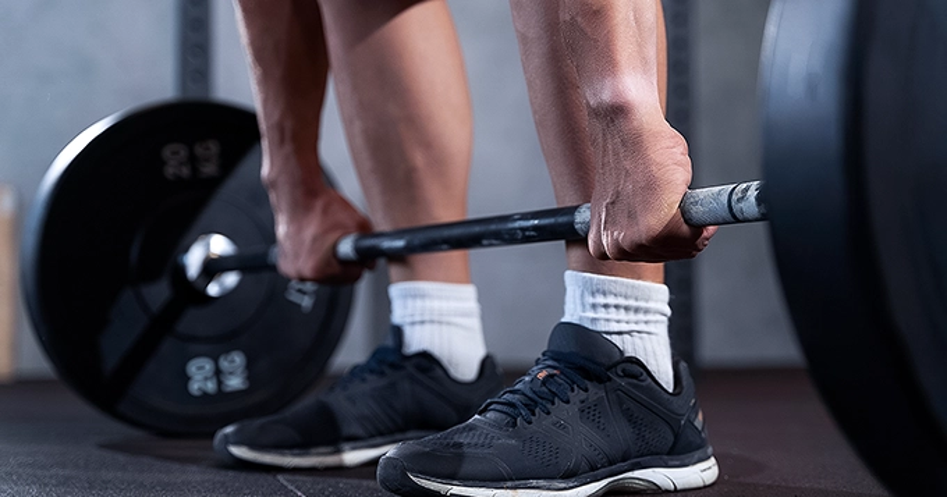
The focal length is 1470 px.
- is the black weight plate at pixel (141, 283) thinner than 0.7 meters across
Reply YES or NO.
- YES
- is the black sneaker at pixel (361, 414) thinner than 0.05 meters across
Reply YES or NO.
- NO
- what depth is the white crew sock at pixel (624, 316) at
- Somewhere near 1.29 meters.
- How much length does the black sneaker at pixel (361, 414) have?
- Around 0.29 meters, longest side.
